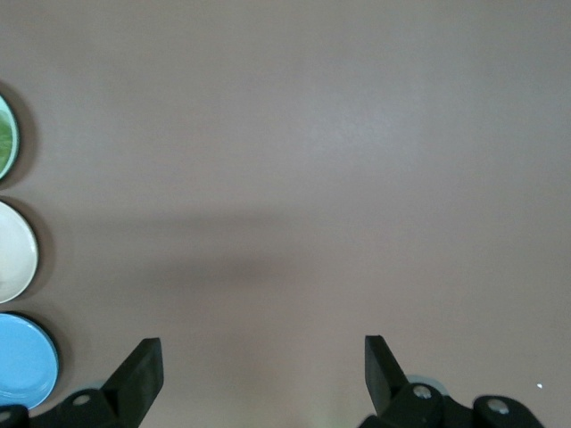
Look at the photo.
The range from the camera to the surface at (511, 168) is 23.4 inches.
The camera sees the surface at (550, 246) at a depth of 24.2 inches.
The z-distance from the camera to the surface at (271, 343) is 26.0 inches.
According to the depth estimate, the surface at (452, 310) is 25.2 inches from the camera.
